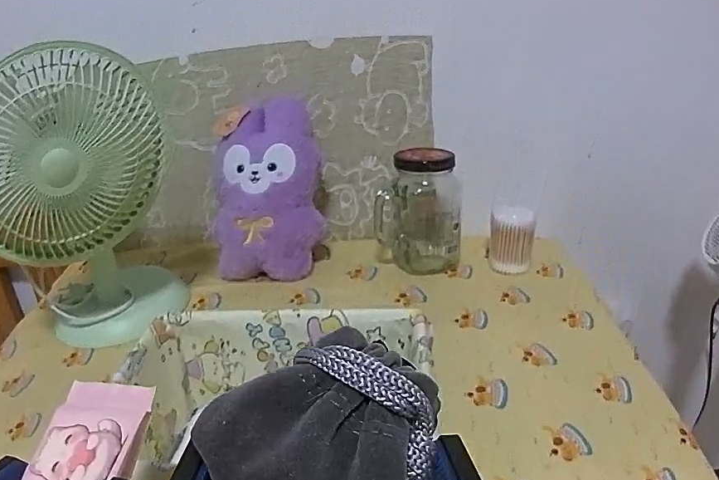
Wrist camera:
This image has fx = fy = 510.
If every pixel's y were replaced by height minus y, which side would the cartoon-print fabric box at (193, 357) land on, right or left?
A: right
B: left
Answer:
B
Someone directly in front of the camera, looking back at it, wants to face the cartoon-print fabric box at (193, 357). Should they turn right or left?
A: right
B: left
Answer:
A
